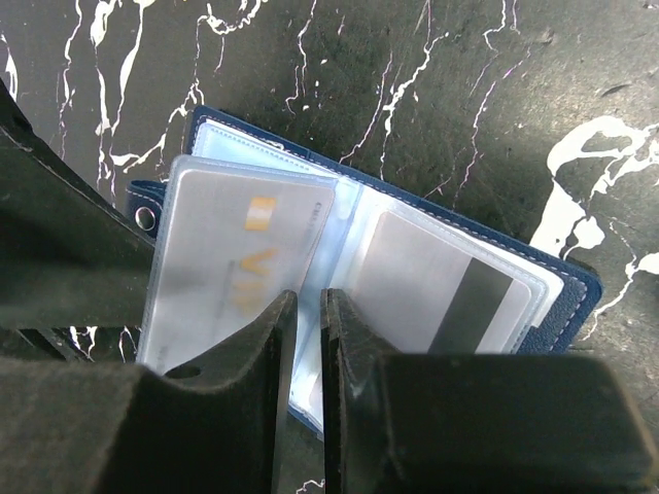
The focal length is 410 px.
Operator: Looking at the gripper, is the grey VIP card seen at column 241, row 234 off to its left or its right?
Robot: Left, I think.
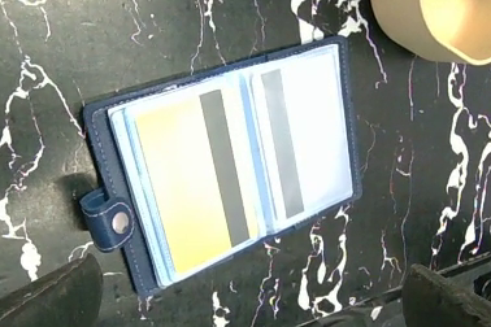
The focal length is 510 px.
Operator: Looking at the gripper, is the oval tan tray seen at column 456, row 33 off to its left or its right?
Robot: Right, I think.
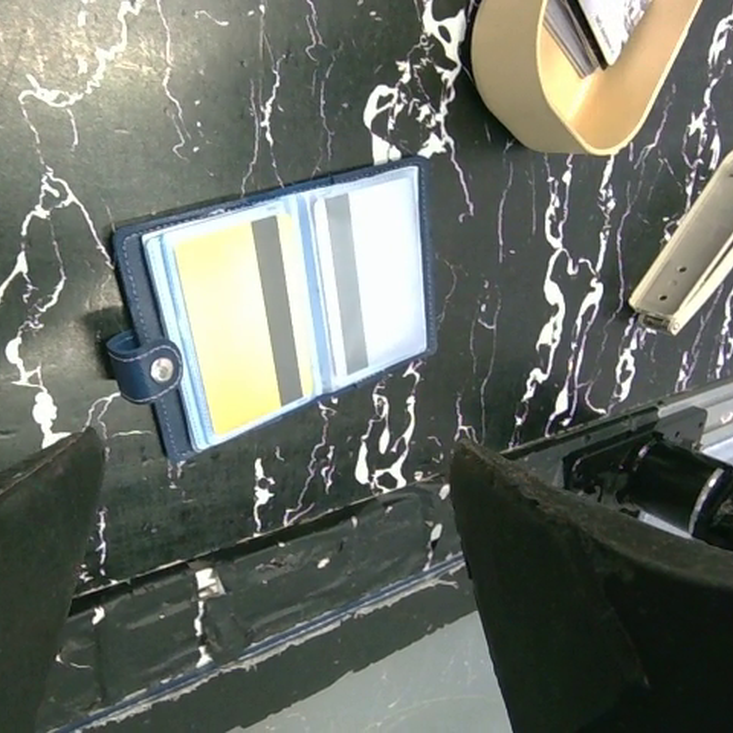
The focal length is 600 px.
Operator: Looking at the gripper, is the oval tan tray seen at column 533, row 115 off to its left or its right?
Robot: Right, I think.
